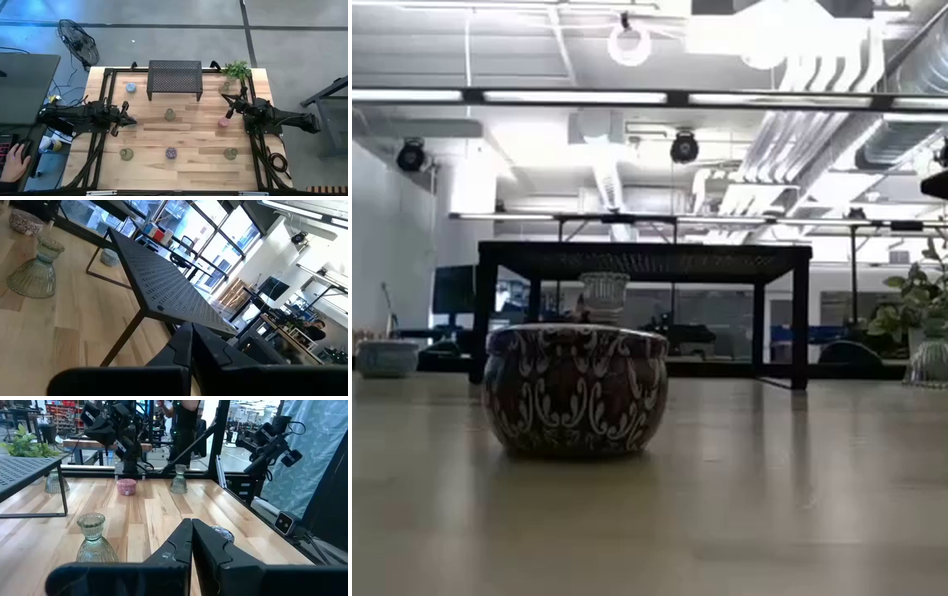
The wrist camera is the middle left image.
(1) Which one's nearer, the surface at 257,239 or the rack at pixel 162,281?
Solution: The rack at pixel 162,281.
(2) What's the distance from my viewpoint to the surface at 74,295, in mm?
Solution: 367 millimetres.
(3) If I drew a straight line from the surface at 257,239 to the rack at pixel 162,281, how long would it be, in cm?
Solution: 435.3 centimetres.
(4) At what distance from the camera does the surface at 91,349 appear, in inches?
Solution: 11.2 inches.
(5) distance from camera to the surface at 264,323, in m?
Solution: 2.976 metres.
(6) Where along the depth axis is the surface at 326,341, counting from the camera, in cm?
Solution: 311.5 centimetres.
